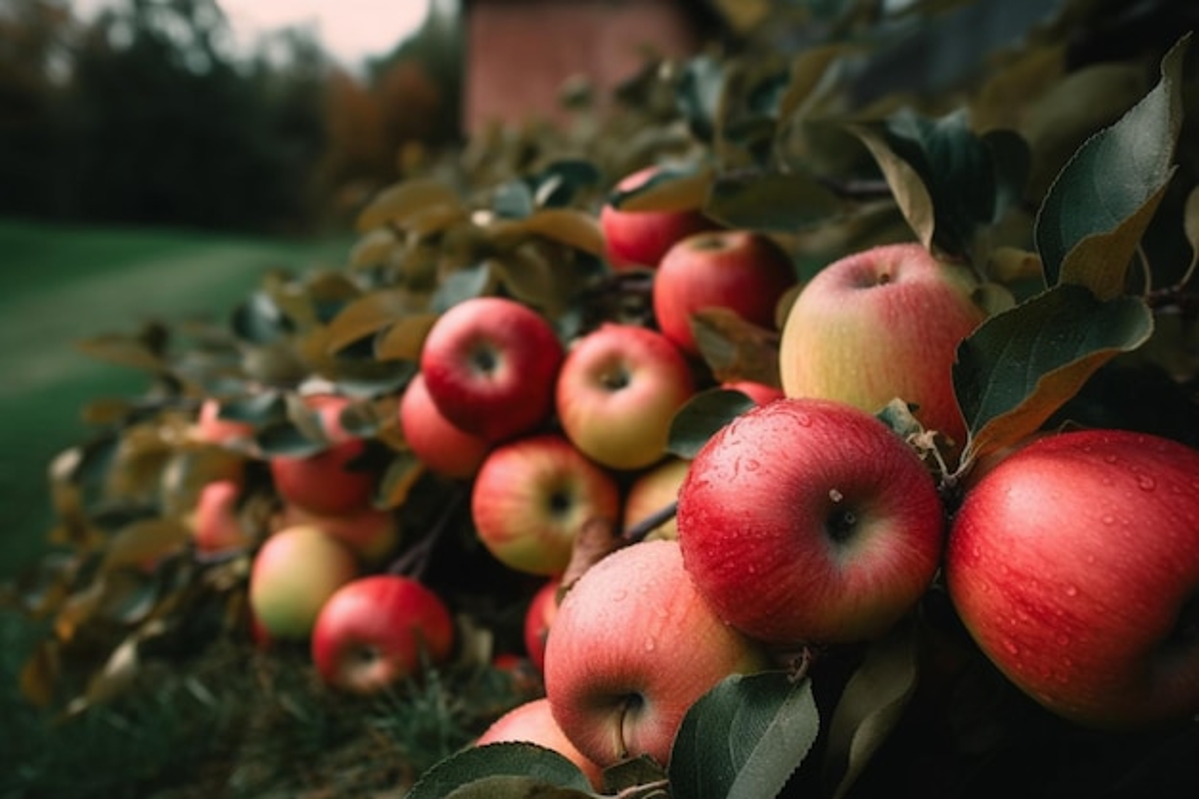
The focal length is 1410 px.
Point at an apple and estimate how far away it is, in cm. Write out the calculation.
Pixel: (811, 524)
Edge pixels: (678, 493), (941, 554)
Span in pixels = √((941 - 678)² + (554 - 493)²) = 270 px
Physical span ≈ 7.8 cm
Distance from the camera = focal length × physical span / span in pixels = 1410 × 7.8 / 270 = 40.7 cm
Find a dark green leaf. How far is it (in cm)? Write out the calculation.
Pixel: (1111, 190)
Edge pixels: (1062, 282), (1188, 35)
Span in pixels = √((1188 - 1062)² + (282 - 35)²) = 277 px
Physical span ≈ 8.3 cm
Distance from the camera = focal length × physical span / span in pixels = 1410 × 8.3 / 277 = 42.2 cm
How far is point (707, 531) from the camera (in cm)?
41.2
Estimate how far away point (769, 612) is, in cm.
40.8
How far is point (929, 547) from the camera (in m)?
0.408
